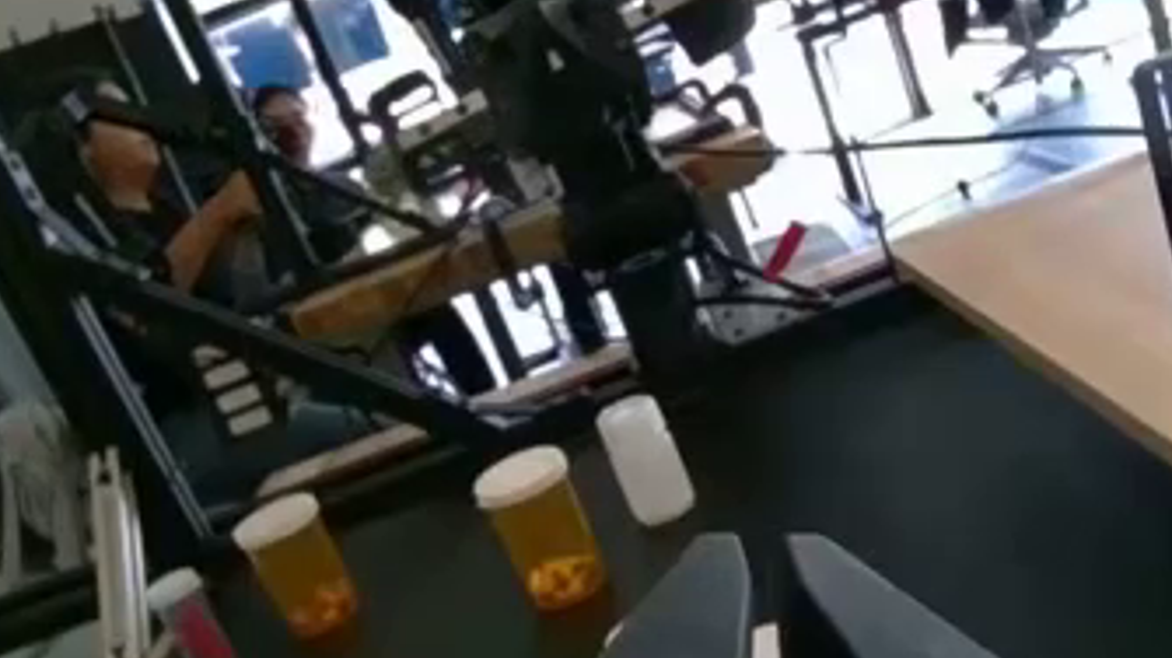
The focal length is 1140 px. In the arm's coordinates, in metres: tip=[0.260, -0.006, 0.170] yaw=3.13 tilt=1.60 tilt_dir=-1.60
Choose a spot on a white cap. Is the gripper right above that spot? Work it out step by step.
White cap: pixel (526, 474)
Spot straight below the gripper: below the image
Gap right in the image ~ -0.129 m
Gap up in the image ~ 0.415 m
Image right, in the arm's axes = (cos(yaw), sin(yaw)) = (cos(3.13), sin(3.13)) = (-1.000, 0.012)
Image up, in the arm's axes = (-sin(yaw), cos(yaw)) = (-0.012, -1.000)
Move = gap right * image right + gap up * image up = -0.129 * (-1.000, 0.012) + 0.415 * (-0.012, -1.000) = (0.124, -0.417) m
New position = tip + move = (0.260, -0.006) + (0.124, -0.417) = (0.384, -0.423) m
Distance to move = sqrt(0.124**2 + (-0.417)**2) = 0.435 m
Lined up (within 0.02 m)? 0.435 >= 0.02, so no
